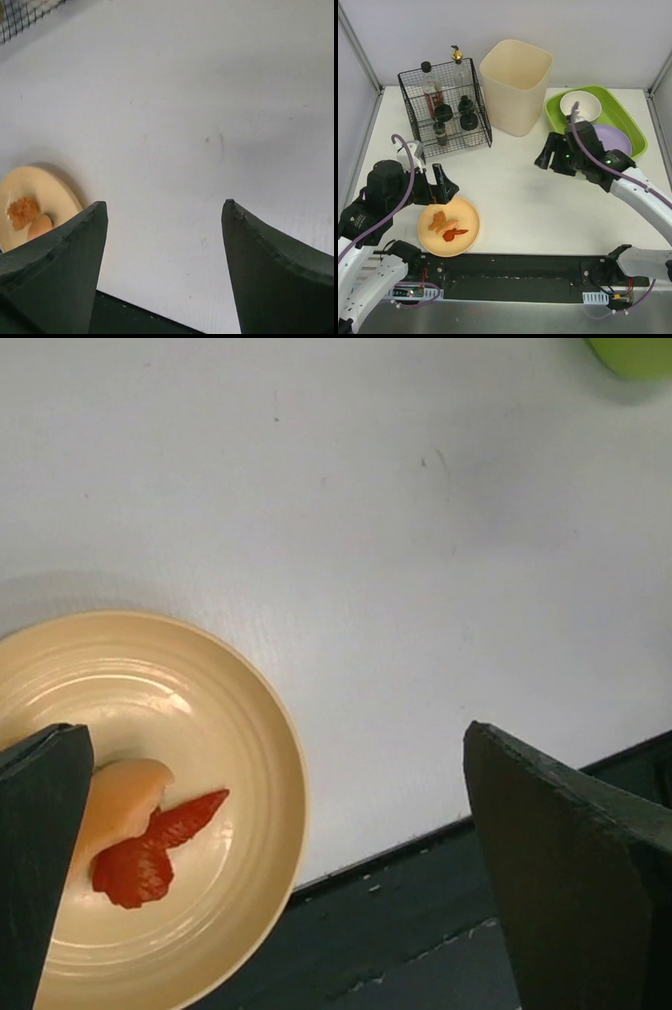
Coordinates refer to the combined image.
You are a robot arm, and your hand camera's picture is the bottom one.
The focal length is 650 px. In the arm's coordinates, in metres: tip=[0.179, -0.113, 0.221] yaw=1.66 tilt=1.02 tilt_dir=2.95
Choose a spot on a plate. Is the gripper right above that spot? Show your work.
Plate: pixel (237, 728)
Going straight down, the gripper lands at: (115, 724)
Gap right in the image ~ 0.066 m
Gap up in the image ~ -0.003 m
Image right, in the arm's axes = (cos(yaw), sin(yaw)) = (cos(1.66), sin(1.66)) = (-0.089, 0.996)
Image up, in the arm's axes = (-sin(yaw), cos(yaw)) = (-0.996, -0.089)
Move = gap right * image right + gap up * image up = 0.066 * (-0.089, 0.996) + (-0.003) * (-0.996, -0.089) = (-0.003, 0.066) m
Target = tip + move = (0.179, -0.113) + (-0.003, 0.066) = (0.176, -0.047) m
Length of the move = sqrt((-0.003)**2 + 0.066**2) = 0.066 m
Lined up (within 0.02 m)? 0.066 >= 0.02, so no
